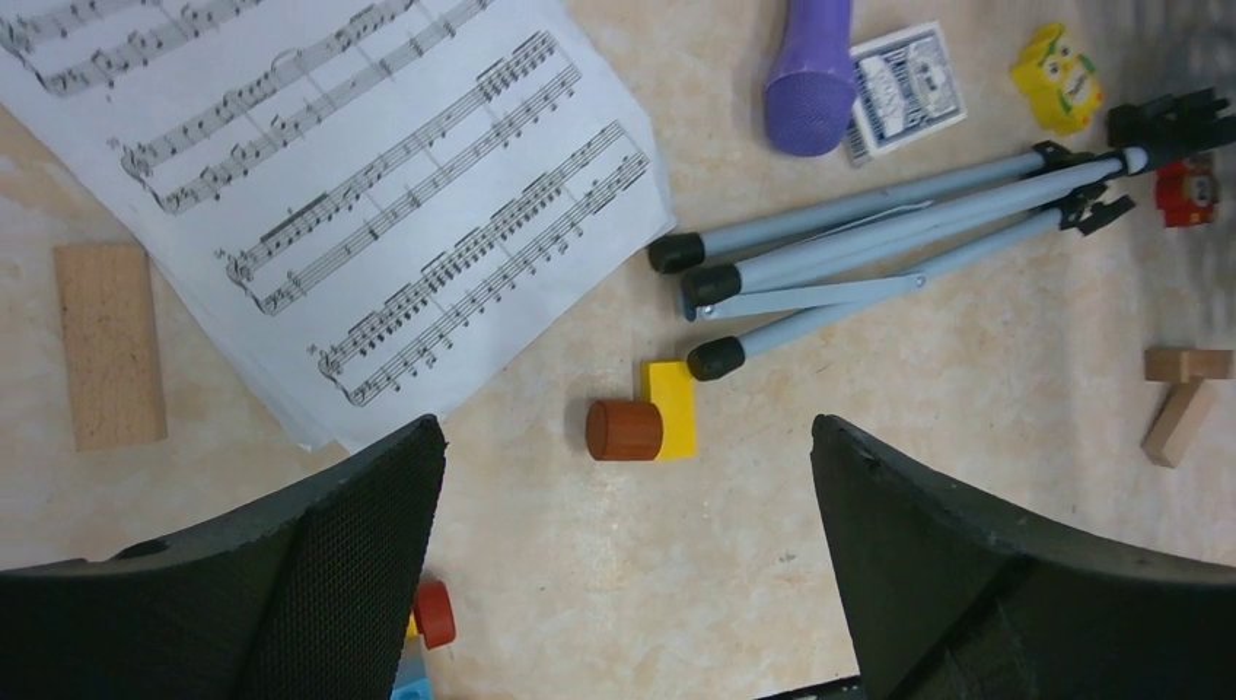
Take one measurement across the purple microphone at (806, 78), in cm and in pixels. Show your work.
True span ≈ 4.5 cm
Edge pixels: (767, 78), (854, 78)
Span in the image = 854 − 767 = 87 px
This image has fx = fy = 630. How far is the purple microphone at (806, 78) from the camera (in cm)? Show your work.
Depth = focal length × true span ÷ span in the image = 630 × 4.5 ÷ 87 = 32.6 cm
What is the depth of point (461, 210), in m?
0.293
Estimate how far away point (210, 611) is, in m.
0.065
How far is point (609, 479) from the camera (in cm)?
32.2
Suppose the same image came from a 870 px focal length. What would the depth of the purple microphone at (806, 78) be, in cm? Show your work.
Depth = focal length × true span ÷ span in the image = 870 × 4.5 ÷ 87 = 45.0 cm
